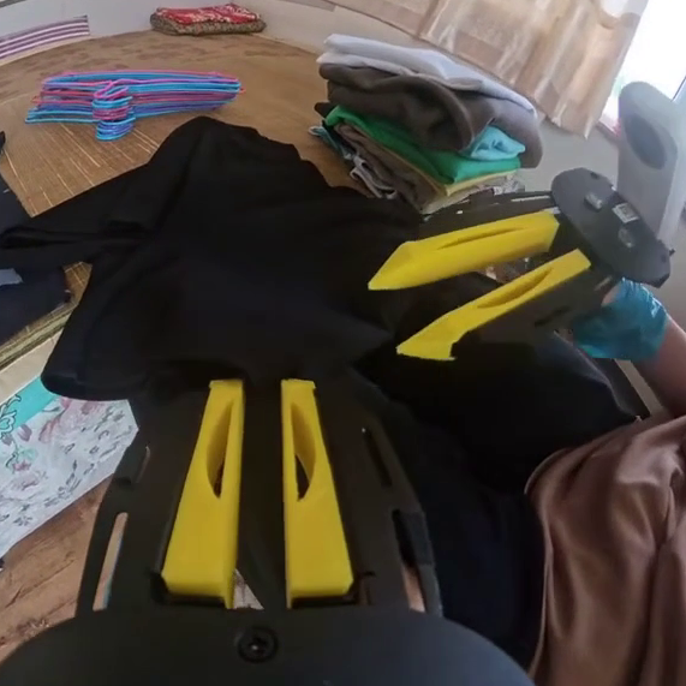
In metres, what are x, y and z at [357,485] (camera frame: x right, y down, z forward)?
(0.004, 0.035, 0.079)

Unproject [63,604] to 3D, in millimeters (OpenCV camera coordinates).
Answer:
(-553, 544, 398)

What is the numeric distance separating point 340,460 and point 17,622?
2.940 feet

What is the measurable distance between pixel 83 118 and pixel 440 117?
0.657 metres

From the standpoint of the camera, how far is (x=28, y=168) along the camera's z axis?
13.92 inches

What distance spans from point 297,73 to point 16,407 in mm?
1282

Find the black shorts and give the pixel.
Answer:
[230,270]

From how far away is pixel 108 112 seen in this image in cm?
40.2

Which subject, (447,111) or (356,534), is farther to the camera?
(447,111)

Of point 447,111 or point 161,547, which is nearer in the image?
point 161,547

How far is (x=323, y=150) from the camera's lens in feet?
2.013

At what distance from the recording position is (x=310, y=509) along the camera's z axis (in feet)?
0.236

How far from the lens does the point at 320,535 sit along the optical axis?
6.6 centimetres

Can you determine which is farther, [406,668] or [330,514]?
[330,514]

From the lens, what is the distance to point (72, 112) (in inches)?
17.87

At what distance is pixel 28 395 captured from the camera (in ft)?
0.681

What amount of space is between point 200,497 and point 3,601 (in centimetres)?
88.5

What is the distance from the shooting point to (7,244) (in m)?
0.243
